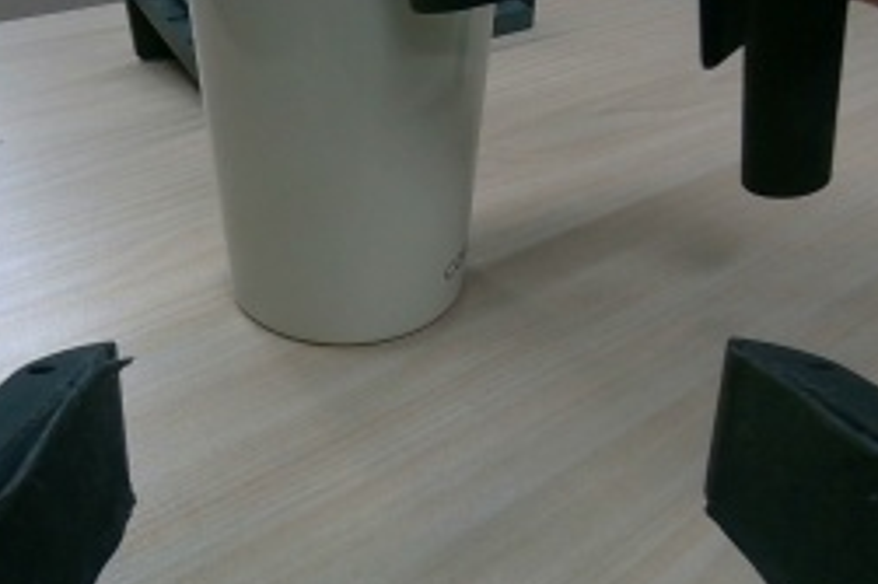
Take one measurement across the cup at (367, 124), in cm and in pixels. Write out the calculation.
Actual size ≈ 7.7 cm
Edges: (211, 124), (477, 124)
Size in pixels = 477 - 211 = 266 px
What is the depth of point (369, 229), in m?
0.22
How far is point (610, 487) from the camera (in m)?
0.19
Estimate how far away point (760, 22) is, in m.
0.20
